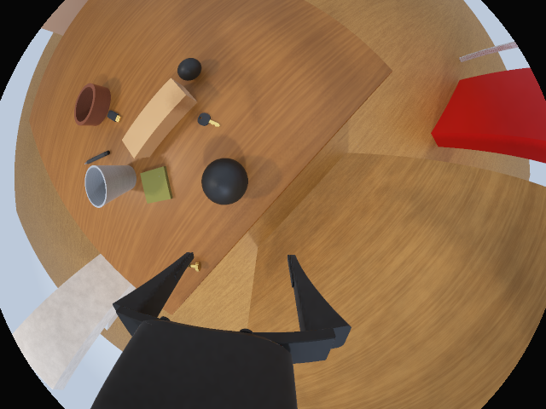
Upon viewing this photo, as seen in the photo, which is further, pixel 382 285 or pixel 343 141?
pixel 343 141

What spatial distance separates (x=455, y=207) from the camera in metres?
0.22

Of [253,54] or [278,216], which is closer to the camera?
[253,54]

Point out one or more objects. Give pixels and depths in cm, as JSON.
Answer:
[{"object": "bolt", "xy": [196, 266], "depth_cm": 31.0}, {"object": "block", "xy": [158, 118], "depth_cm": 21.0}, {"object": "plug", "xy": [113, 116], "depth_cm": 23.3}, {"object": "cup", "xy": [113, 180], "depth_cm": 20.8}, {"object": "key", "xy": [206, 120], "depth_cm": 25.2}, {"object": "ball", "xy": [224, 181], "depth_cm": 21.8}]

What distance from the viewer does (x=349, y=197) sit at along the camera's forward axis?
62.6 centimetres

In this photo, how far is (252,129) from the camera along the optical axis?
261 millimetres

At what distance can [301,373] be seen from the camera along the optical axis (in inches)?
10.07

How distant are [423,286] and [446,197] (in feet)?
0.64

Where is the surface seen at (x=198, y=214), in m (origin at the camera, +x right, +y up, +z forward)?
(-0.130, -0.017, 0.298)

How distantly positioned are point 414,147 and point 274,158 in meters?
1.23

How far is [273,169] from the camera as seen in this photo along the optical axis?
0.915ft

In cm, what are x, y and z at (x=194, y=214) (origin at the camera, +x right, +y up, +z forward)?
(-13.7, -1.7, 29.8)

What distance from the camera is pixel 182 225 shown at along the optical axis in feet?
1.00

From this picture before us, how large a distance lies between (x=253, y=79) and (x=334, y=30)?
0.611 ft

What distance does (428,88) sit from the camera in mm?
807

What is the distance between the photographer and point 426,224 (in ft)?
0.90

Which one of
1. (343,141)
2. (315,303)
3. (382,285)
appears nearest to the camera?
(315,303)

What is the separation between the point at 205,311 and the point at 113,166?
59.97 inches
